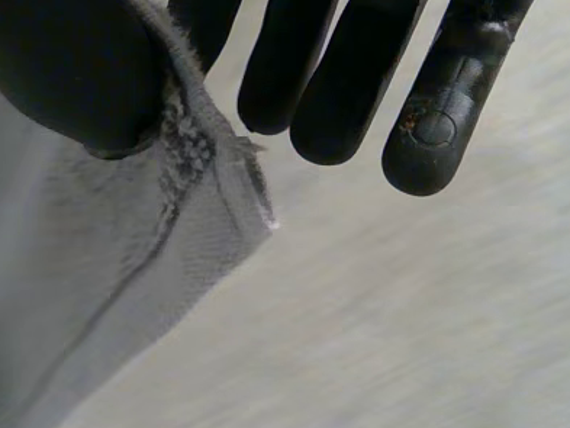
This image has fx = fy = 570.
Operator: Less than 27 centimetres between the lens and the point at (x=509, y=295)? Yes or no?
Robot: no
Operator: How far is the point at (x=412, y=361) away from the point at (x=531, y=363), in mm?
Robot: roughly 105 millimetres
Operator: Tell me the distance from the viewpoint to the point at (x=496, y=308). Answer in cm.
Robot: roughly 53.4 centimetres
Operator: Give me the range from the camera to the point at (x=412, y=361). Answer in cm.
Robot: roughly 52.7 centimetres
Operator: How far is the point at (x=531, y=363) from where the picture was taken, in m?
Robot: roughly 0.529 metres
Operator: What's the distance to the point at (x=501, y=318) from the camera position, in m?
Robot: roughly 0.533 metres
